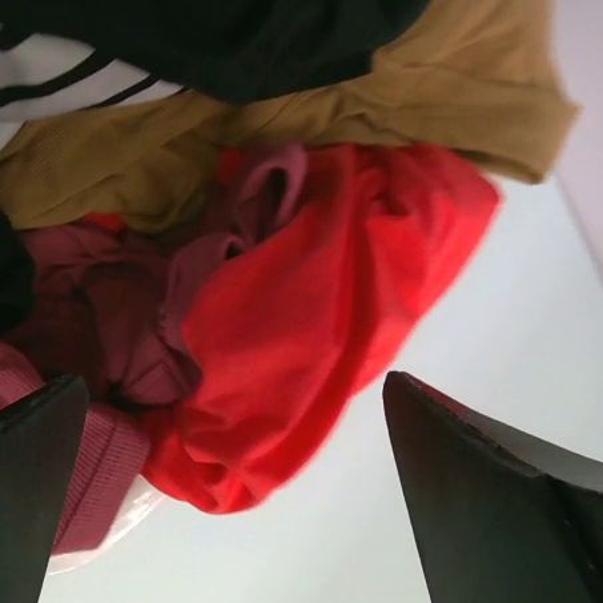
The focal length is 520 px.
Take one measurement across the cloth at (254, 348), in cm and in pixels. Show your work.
True size: about 20.9 cm
Edge pixels: (150, 482), (412, 146)
Size in the image = sqrt((412 - 150)^2 + (482 - 146)^2) = 426 px
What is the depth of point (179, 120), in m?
0.26
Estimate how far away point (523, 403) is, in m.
0.45
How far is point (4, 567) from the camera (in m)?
0.10
